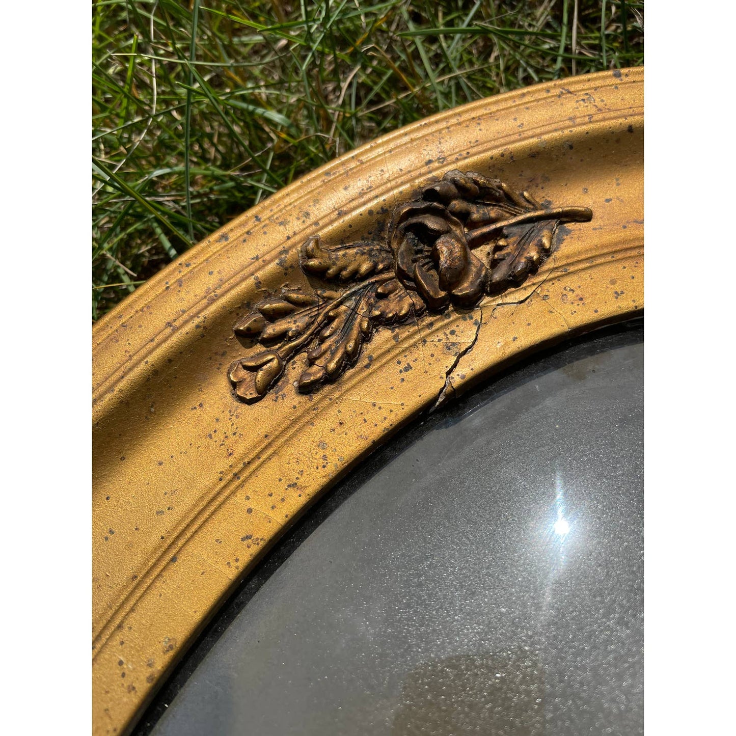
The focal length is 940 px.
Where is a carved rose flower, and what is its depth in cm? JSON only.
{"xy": [436, 255], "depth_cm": 30.6}
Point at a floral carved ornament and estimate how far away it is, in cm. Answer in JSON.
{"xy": [399, 277], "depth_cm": 30.8}
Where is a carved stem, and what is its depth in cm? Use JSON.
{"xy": [530, 217], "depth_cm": 31.5}
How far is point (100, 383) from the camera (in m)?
0.293
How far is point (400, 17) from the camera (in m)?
0.390
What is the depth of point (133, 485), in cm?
29.3
